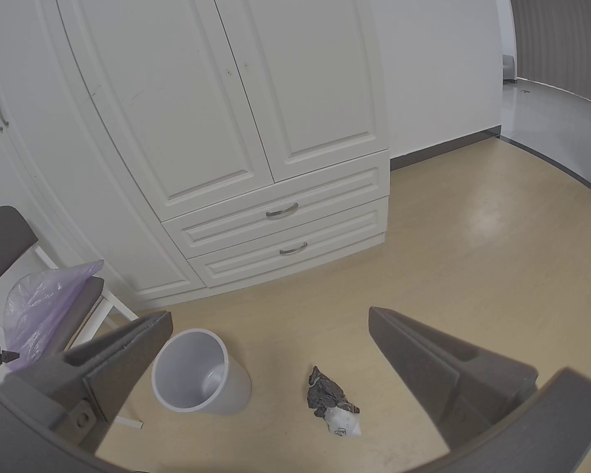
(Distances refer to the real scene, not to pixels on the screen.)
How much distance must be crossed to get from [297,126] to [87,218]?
2.529 ft

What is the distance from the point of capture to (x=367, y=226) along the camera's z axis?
844 mm

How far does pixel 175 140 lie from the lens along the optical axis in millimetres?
478

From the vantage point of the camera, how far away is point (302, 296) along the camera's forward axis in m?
0.850

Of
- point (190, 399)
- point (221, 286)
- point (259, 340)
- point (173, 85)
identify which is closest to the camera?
point (173, 85)

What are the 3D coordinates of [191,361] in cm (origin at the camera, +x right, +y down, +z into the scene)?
(-31.2, 40.6, 58.7)

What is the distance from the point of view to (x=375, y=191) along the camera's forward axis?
2.437 ft

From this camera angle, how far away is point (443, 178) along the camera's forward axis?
1.188 m

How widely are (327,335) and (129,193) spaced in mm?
795

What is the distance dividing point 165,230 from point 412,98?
4.911 ft

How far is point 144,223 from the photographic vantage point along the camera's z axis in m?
0.606

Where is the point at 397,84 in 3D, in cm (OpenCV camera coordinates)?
(62.2, -84.8, 101.0)

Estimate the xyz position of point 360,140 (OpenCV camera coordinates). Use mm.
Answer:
(204, -285, 609)

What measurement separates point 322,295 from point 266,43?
836mm

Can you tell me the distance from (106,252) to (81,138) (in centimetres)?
44.9

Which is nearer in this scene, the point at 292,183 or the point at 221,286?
the point at 292,183

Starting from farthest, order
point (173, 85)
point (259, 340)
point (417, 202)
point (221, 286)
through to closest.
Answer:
point (417, 202) → point (221, 286) → point (259, 340) → point (173, 85)

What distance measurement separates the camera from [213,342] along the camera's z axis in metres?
0.558

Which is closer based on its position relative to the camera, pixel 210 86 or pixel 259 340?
pixel 210 86

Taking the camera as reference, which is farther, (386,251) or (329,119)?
(386,251)

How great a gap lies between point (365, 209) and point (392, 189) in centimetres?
57.0

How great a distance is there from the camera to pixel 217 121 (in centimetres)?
47.7

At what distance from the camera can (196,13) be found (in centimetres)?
29.3
